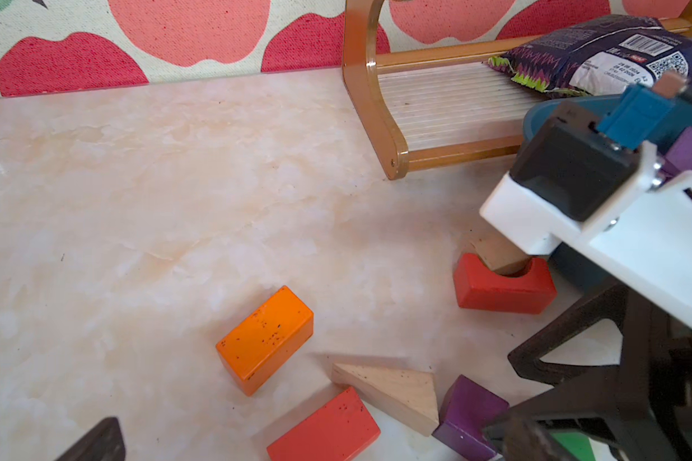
[INFO] fingertip closer (the red block near column 485, row 290 or the orange block near column 272, row 332): the orange block
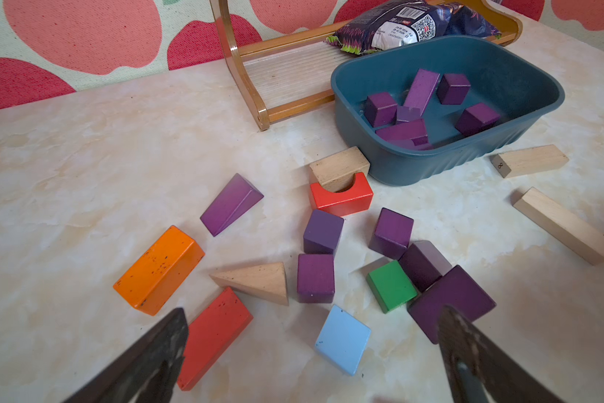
[INFO] fingertip closer (the purple cube near column 393, row 229 or the shallow teal plastic storage bin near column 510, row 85): the purple cube
